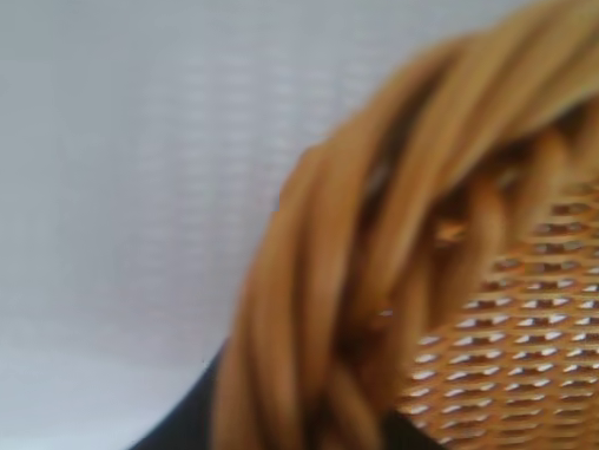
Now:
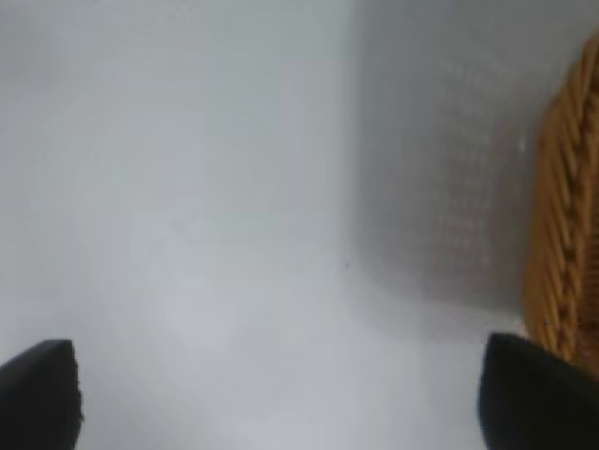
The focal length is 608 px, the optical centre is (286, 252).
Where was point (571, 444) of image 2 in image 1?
on the gripper
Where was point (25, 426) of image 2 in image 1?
on the gripper
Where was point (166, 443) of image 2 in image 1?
out of view
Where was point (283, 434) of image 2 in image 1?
out of view
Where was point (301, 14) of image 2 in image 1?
out of view
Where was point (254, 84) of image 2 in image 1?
out of view
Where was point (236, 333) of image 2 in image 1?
out of view
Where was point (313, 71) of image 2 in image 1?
out of view
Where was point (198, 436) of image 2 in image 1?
out of view
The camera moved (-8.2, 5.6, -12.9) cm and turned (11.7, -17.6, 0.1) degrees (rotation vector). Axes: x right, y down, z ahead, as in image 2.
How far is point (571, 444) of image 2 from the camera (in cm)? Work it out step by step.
Match in image 1: it moves with the camera, so can't triangulate
Depth by eye ≈ 9.4 cm
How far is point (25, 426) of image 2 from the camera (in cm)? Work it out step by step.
Match in image 1: it moves with the camera, so can't triangulate
Depth by eye ≈ 10.3 cm
